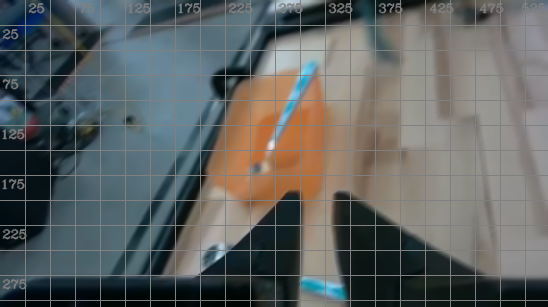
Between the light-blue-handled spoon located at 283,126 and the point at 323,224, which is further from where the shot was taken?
The light-blue-handled spoon located at 283,126 sits farther back.
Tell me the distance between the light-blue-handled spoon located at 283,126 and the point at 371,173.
About 0.4 feet, straight-line.
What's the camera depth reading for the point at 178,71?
About 9.3 feet.
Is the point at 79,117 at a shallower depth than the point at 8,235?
No.
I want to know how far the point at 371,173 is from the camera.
Roughly 1.3 feet from the viewpoint.
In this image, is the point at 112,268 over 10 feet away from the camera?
No.
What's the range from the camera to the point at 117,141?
Estimated at 8.1 feet.
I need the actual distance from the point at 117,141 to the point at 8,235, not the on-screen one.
approx 2.7 feet
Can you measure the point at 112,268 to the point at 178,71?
Around 5.4 feet.
